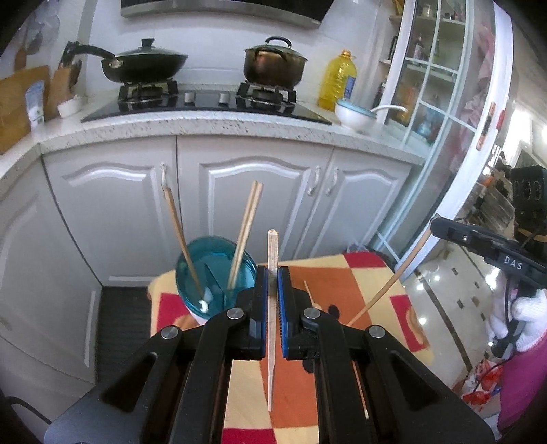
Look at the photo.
what is the distance from camera to the oil bottle at (337, 80) minus the distance to the ladle at (356, 114)
No need to be exact. 26 cm.
what is the distance from camera to the wok at (144, 65) minus the distance to the blue holder cup at (215, 273)
No need to be exact. 7 cm.
what is the distance from camera to point (341, 97) minus the distance to point (278, 73)
No need to be exact. 27 cm.
what is the distance from camera to point (407, 203) minus the distance to the pot at (274, 63)
No need to be exact. 30 cm.
what is the distance from camera to point (356, 248) minus the distance to point (240, 218)
No need to be exact. 23 cm.
Find the depth of the small patterned table at (359, 273). No need to be exact. 49 cm.
Which is further into the scene, point (151, 106) or point (375, 115)? Point (375, 115).
How far from the small patterned table at (359, 273) is the ladle at (356, 114)? No need to be exact. 46 cm.
